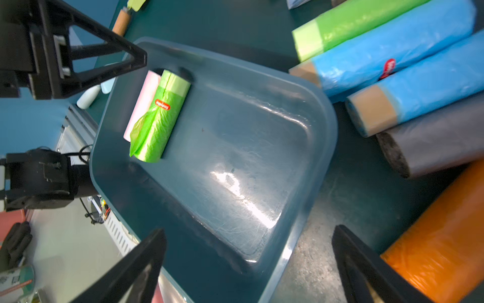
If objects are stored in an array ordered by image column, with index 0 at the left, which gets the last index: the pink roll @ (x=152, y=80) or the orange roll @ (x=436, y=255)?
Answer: The orange roll.
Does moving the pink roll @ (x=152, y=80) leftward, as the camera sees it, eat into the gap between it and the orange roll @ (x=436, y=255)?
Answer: No.
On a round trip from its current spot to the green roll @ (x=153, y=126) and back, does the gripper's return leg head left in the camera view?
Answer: No.
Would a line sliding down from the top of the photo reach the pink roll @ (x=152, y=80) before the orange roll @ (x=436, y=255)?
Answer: Yes.
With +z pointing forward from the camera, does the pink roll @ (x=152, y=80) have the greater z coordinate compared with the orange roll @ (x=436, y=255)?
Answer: Yes.
